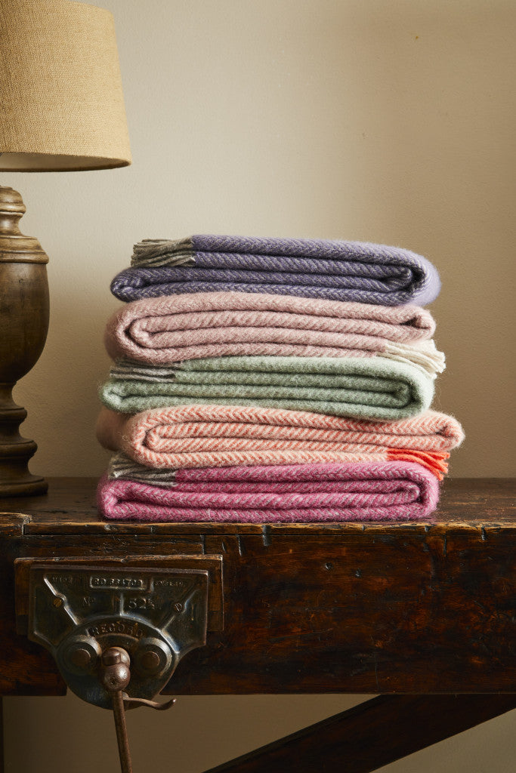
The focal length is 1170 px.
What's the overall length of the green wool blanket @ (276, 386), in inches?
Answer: 17 in
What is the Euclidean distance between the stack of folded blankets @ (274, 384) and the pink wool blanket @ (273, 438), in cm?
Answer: 7 cm
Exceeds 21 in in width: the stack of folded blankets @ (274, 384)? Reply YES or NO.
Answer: NO
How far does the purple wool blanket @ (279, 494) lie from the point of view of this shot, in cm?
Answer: 148 cm
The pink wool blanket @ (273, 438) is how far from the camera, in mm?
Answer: 1494 mm
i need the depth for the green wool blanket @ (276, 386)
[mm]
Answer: 1506 mm
